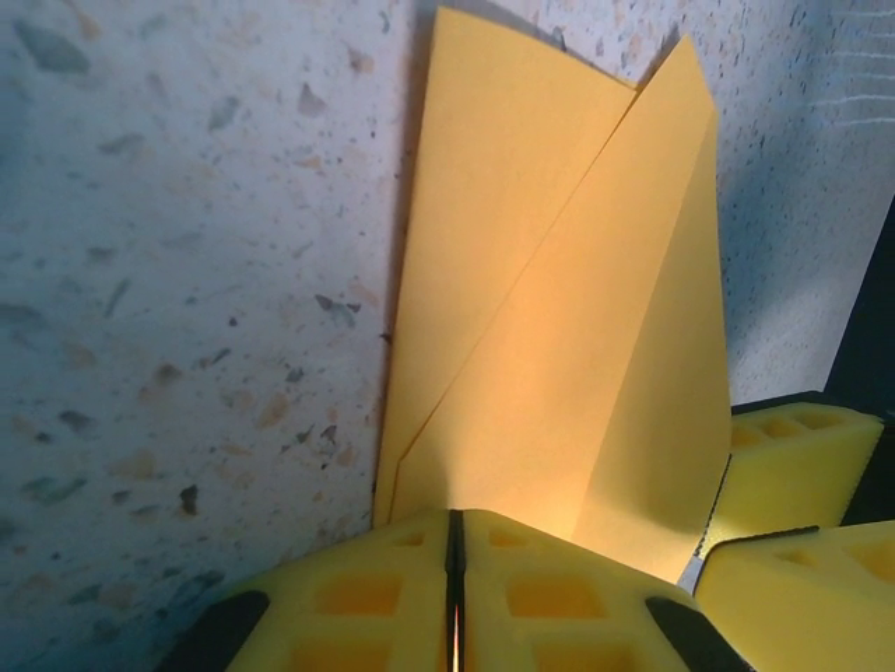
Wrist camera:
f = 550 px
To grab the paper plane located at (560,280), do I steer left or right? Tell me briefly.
right

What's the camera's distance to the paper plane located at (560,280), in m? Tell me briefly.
That's 0.093 m.

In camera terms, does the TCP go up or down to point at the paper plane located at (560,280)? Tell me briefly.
I'd say up.

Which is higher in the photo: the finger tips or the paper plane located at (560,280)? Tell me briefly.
The paper plane located at (560,280) is higher in the photo.

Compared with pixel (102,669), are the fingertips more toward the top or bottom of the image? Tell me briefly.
The fingertips are closer to the top edge than pixel (102,669).

